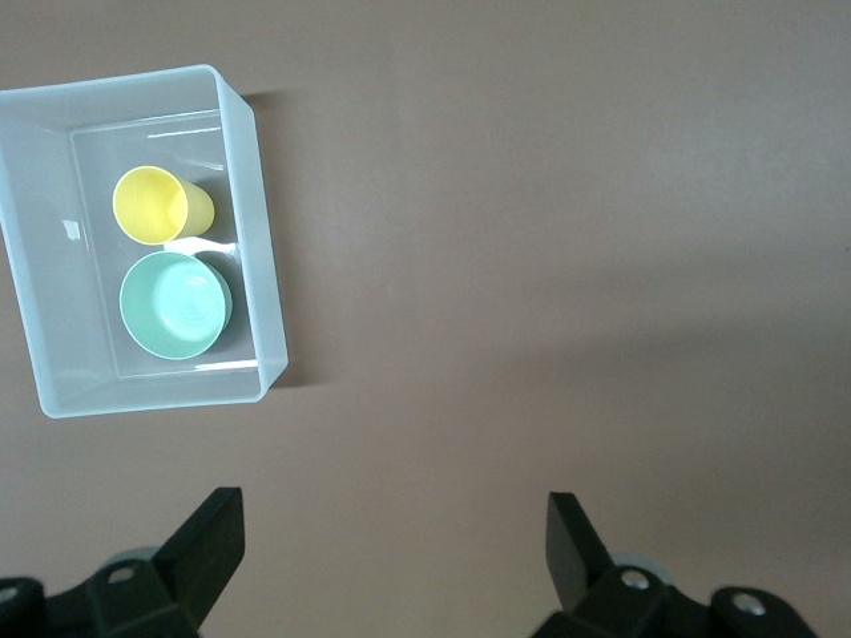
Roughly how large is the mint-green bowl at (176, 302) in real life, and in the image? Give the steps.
Real span ≈ 11.7 cm
Edges: (124, 281), (223, 330)
Apparent span = √((223 - 124)² + (330 - 281)²) = 110 px
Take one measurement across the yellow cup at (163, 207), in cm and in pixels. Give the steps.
Real span ≈ 7.6 cm
Edges: (163, 169), (163, 242)
Apparent span = 242 - 169 = 73 px
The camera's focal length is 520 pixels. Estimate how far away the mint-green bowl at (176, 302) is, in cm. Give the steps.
Distance from the camera = focal length × real span / apparent span = 520 × 11.7 / 110 = 55.3 cm
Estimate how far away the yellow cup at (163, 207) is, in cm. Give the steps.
Distance from the camera = focal length × real span / apparent span = 520 × 7.6 / 73 = 54.1 cm
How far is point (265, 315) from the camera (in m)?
0.541
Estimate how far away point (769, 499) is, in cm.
59.9
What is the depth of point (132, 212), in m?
0.528
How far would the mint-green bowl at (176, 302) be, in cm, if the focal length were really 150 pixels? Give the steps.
Distance from the camera = focal length × real span / apparent span = 150 × 11.7 / 110 = 16.0 cm
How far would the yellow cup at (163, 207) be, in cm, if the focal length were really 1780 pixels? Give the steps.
Distance from the camera = focal length × real span / apparent span = 1780 × 7.6 / 73 = 185.3 cm
